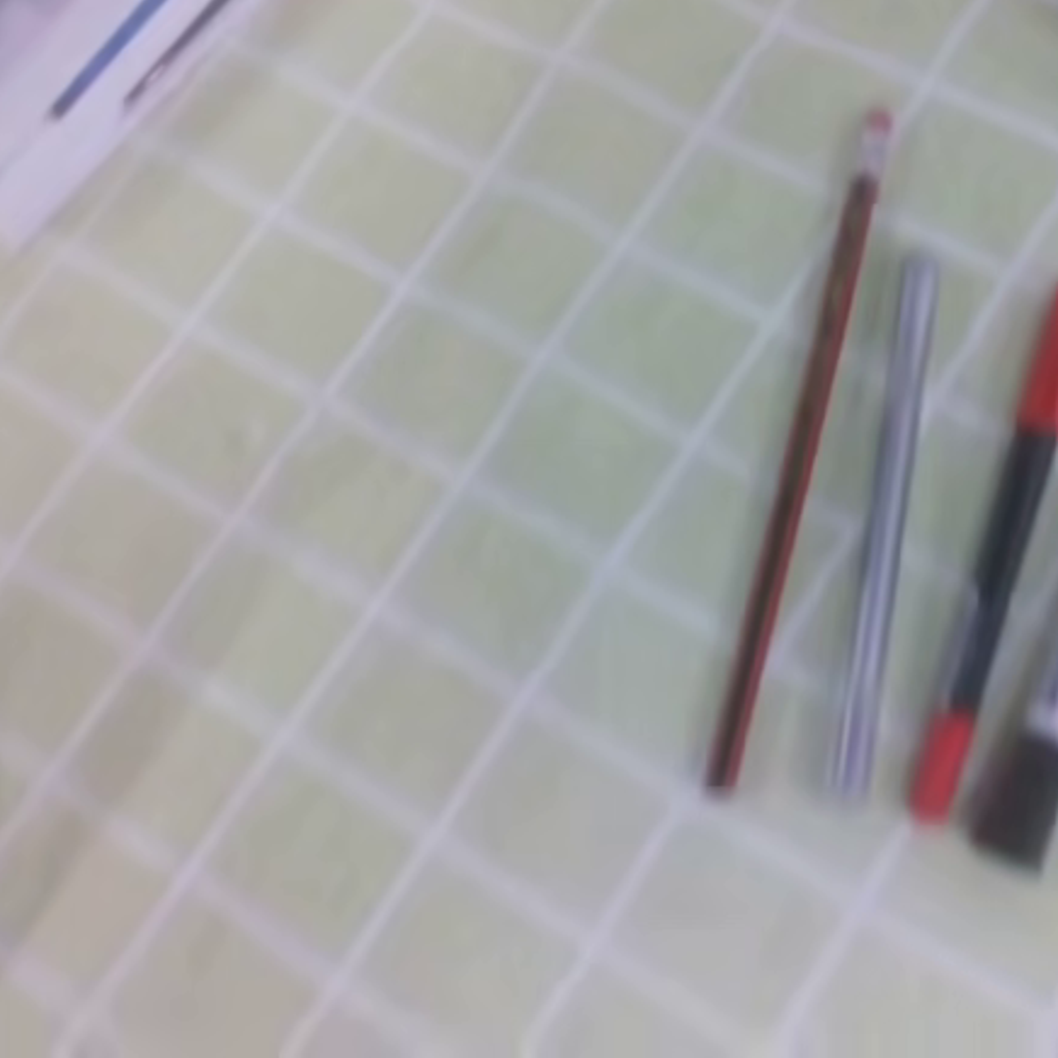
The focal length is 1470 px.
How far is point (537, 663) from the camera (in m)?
0.36
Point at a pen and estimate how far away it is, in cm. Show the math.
Position in the image: (916, 319)
Edges: (847, 796), (921, 255)
Size in the image = √((921 - 847)² + (796 - 255)²) = 546 px
True size ≈ 13.5 cm
Depth = focal length × true size / size in the image = 1470 × 13.5 / 546 = 36.3 cm
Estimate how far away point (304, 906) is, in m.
0.35
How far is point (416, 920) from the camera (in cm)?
34.3
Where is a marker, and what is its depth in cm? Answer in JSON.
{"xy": [1017, 814], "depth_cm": 32.4}
